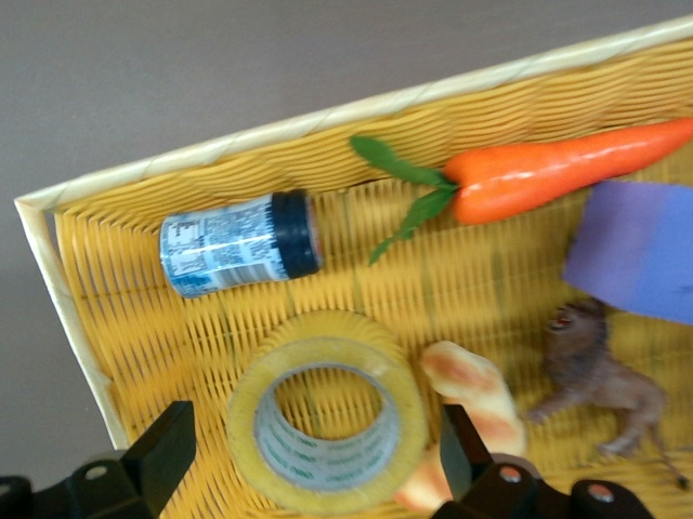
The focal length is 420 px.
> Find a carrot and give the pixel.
<558, 168>
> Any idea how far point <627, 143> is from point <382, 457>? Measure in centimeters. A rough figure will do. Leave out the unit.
22
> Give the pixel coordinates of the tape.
<328, 424>
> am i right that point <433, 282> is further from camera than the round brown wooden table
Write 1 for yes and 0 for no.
Not found.
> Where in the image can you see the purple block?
<639, 251>
